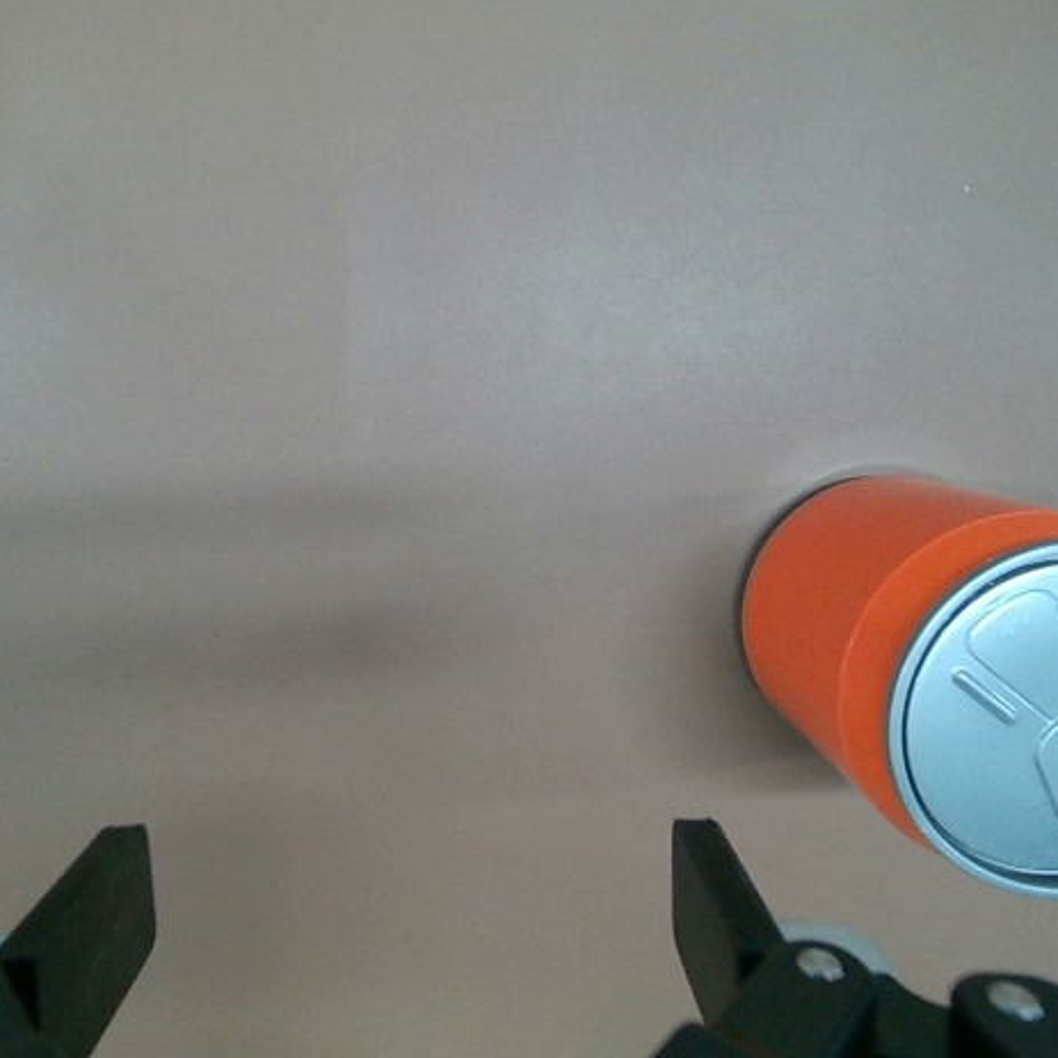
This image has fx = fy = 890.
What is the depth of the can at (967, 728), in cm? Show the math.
Real span: about 16.4 cm
Endpoints: (939, 851), (1020, 504)
Span in the image = sqrt((1020 - 939)^2 + (851 - 504)^2) = 356 px
Depth = focal length * real span / span in the image = 890 * 16.4 / 356 = 41.0 cm
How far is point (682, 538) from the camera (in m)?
0.579
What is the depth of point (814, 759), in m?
0.600
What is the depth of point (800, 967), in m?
0.107
